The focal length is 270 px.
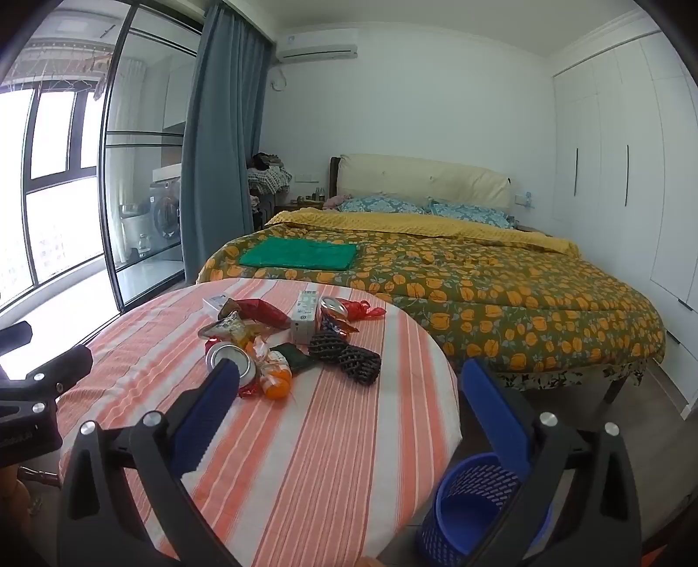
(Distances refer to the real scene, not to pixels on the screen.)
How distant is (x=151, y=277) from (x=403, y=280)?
6.866ft

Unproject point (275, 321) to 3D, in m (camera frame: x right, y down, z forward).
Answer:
(-0.131, 0.059, 0.461)

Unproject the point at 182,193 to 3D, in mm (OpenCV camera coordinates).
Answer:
(-1194, -674, 1566)

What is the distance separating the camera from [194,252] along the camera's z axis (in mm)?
1779

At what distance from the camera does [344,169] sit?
2.369m

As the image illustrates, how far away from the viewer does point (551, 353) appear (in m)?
0.553

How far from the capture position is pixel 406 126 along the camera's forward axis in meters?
2.215

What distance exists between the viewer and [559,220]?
83.89 inches

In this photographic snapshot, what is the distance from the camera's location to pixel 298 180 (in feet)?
8.554

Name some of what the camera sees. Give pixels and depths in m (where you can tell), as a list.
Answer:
- orange packet (277, 382): 0.305 m
- blue mesh bin (471, 506)

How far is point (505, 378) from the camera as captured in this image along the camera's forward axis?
2.291 feet

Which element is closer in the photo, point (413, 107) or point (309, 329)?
point (309, 329)

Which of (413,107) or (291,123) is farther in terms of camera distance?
(291,123)

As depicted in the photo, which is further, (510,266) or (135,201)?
(135,201)

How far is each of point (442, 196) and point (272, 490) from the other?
2.472 meters

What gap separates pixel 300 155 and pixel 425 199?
134.1 cm

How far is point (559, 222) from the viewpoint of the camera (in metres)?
2.128

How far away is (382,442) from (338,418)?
0.205ft
